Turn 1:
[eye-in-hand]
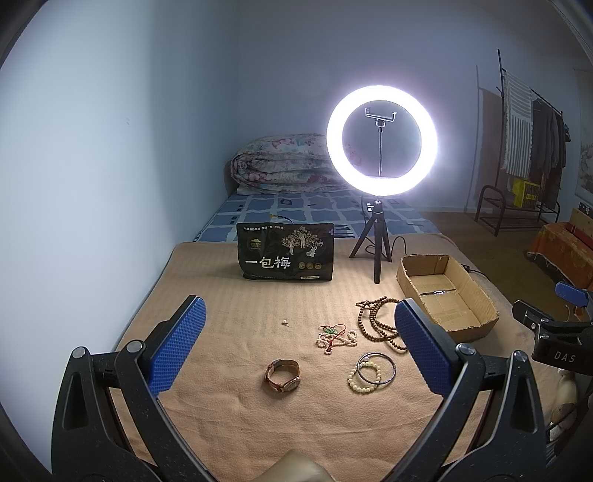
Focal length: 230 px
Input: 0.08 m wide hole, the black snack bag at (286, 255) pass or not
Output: No
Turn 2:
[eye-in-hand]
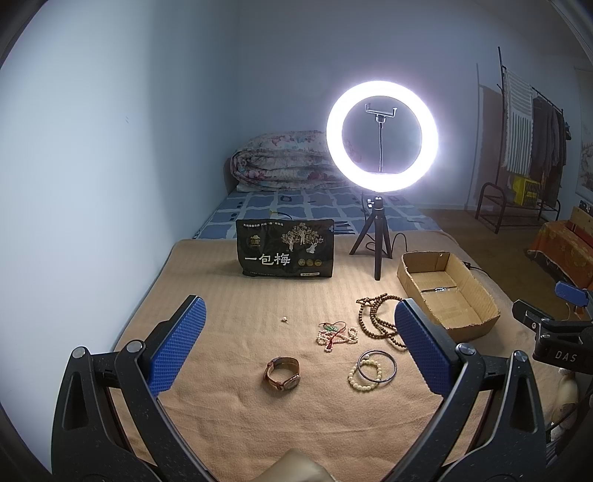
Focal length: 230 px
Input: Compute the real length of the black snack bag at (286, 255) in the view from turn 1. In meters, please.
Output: Probably 0.235 m.
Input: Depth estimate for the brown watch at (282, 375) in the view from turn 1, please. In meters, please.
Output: It's 0.330 m away.
